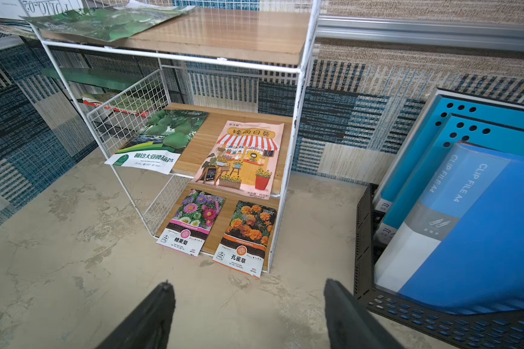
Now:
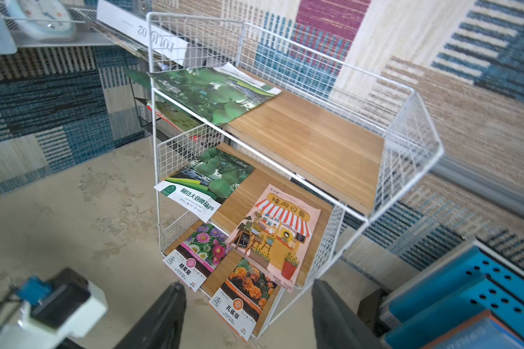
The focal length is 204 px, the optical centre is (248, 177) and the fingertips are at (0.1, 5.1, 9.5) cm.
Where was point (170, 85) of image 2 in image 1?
[54, 25]
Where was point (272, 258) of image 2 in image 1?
[243, 178]
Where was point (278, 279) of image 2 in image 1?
[253, 193]
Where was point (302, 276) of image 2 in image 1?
[277, 183]
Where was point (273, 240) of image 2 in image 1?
[241, 164]
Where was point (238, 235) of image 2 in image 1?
[204, 172]
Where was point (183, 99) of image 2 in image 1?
[72, 31]
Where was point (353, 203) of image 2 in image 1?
[279, 56]
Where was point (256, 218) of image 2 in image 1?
[219, 153]
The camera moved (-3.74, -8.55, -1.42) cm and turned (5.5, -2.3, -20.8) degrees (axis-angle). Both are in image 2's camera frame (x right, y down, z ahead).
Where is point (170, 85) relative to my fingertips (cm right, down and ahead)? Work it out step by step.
Match in image 1: (54, 25)
Lens distortion: small
Without the rotation = (54, 25) rotated by (-5.5, 2.3, 20.8) degrees = (138, 7)
Disparity in y = 7 - 85 = -78 px
Pixels from centre = 7 - 177 = -170 px
Depth = (focal length * move down - pixels from centre * move ahead) / disparity = (204 * (-8.55) - (-170) * (-1.42)) / (-78) = (-1744.2 - 241.4) / (-78) = -1985.6 / (-78) = 25.5 cm
Right of the camera ~ -9.7 cm
Down from the camera ~ -10.7 cm
Offset = (right, down, depth) - fingertips = (-9.7, -10.7, 25.5) - (0.1, 5.1, 9.5) = (-9.8, -15.8, 16.0) cm
Would closing now pinch that exact spot? no
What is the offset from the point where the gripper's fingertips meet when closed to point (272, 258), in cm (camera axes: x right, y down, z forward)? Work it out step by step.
Match in image 1: (243, 178)
Lens distortion: small, but non-square pixels can throw off triangulation
Depth ~ 31.0 cm
Right of the camera ~ 3.7 cm
Down from the camera ~ 11.4 cm
Offset = (right, down, depth) - fingertips = (3.7, 11.4, 31.0) - (0.1, 5.1, 9.5) = (3.6, 6.3, 21.5) cm
Would closing now pinch that exact spot? no
